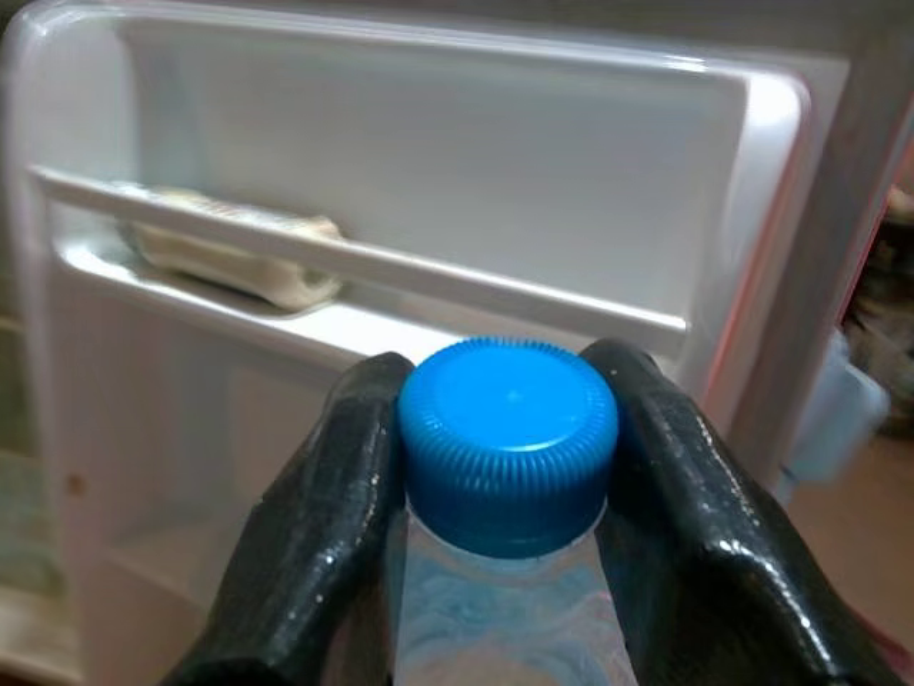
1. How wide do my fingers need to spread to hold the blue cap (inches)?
1.0 in
